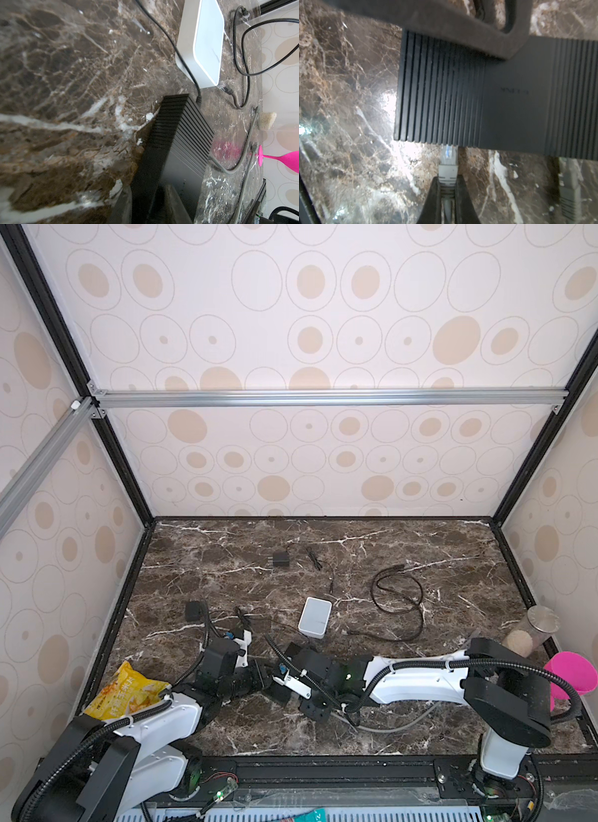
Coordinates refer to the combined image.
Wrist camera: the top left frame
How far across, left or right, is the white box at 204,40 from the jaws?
6.4 centimeters to the right
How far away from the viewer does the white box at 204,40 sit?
roughly 15.0 centimeters
